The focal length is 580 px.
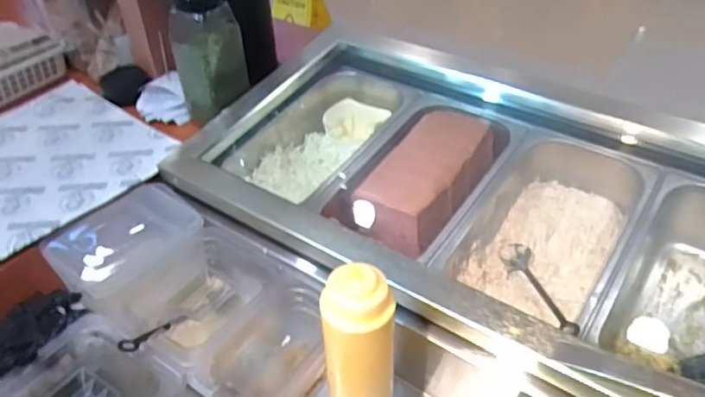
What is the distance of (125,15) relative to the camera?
3.052 ft

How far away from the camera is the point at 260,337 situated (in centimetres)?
64.6

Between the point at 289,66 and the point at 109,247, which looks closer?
the point at 109,247

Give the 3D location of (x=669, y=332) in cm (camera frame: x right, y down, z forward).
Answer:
(36.4, 15.5, 67.1)

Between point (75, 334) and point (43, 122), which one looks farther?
point (43, 122)

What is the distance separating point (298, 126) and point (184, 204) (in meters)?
0.242

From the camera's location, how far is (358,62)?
37.55 inches

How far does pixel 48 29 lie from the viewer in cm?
105.2

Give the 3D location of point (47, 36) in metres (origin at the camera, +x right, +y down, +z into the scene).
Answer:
(-0.525, -0.279, 1.006)

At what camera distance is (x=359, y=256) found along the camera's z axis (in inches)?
24.44

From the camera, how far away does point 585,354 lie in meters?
0.519

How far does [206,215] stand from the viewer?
75.5 centimetres

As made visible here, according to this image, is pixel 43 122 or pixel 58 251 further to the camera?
pixel 43 122

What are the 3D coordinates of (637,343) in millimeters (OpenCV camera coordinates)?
(321, 163, 658)

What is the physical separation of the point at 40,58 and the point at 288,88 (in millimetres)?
443

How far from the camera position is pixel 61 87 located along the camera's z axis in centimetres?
99.4

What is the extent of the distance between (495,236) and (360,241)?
0.211m

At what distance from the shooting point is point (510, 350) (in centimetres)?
55.5

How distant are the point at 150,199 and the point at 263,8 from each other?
1.244 feet

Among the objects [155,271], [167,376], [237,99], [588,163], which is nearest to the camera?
[167,376]

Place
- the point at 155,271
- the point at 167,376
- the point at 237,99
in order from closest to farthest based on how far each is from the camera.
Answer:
1. the point at 167,376
2. the point at 155,271
3. the point at 237,99

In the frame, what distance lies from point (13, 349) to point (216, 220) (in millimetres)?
262

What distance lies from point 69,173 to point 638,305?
2.501 ft
